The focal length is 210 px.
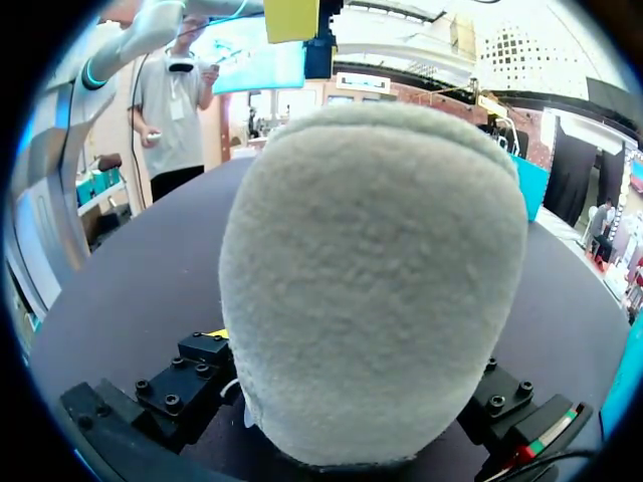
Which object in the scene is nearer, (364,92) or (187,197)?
(187,197)

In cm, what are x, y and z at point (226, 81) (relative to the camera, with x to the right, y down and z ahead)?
(-75.1, -113.9, 97.6)

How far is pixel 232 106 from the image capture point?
340.4 centimetres

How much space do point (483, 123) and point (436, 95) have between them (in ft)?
5.229

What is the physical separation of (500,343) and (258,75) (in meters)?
1.663

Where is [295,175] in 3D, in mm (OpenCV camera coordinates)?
(-8, -14, 38)

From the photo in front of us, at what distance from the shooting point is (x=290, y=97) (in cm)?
405.5

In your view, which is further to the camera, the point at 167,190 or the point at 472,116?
the point at 472,116

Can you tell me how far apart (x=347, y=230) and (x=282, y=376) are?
0.120 ft

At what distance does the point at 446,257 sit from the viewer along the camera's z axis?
0.116 feet

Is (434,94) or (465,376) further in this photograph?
(434,94)

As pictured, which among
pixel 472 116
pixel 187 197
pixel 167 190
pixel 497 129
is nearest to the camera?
pixel 187 197

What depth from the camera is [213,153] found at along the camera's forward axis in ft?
11.547

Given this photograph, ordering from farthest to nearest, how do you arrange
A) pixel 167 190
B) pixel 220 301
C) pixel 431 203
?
pixel 167 190
pixel 220 301
pixel 431 203

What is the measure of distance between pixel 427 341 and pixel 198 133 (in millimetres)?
1206

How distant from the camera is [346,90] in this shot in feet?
15.448

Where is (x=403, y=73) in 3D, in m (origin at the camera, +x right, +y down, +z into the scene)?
(1.936, -4.957, 4.307)

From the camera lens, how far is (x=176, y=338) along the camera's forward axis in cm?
11.0

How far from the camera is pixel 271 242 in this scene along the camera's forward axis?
0.040 m

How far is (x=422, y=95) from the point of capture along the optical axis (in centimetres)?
459.6

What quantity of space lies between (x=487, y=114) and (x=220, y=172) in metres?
6.668

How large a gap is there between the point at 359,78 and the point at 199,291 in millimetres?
6508

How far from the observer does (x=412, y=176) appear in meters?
0.035
